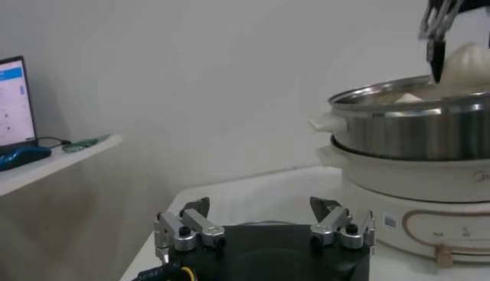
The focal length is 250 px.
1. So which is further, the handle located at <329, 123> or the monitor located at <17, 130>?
Of the handle located at <329, 123> and the monitor located at <17, 130>, the more distant from the viewpoint is the monitor.
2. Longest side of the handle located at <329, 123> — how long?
At its longest, the handle located at <329, 123> measures roughly 5.9 cm.
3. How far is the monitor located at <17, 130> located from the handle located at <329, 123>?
The estimated distance from the handle located at <329, 123> to the monitor located at <17, 130> is 78.5 cm.
